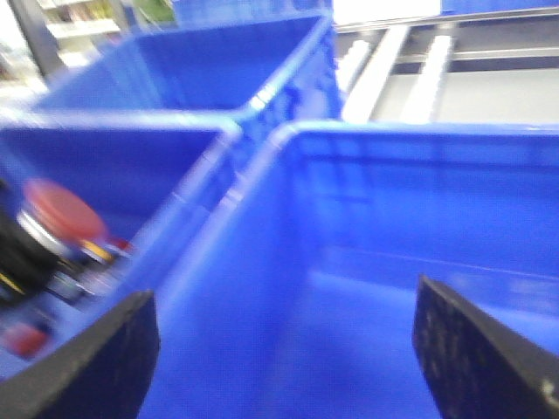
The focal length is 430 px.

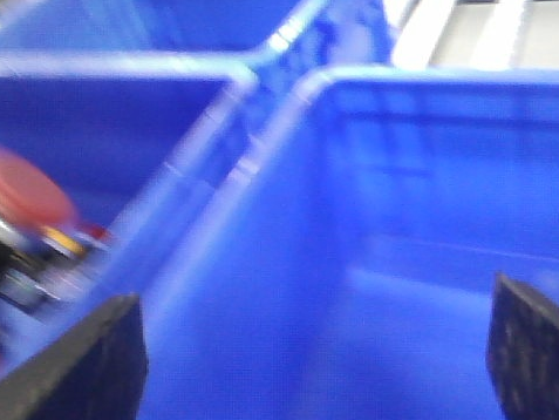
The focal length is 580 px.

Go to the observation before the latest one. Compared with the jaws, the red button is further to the left in the image.
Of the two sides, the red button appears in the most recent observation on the left.
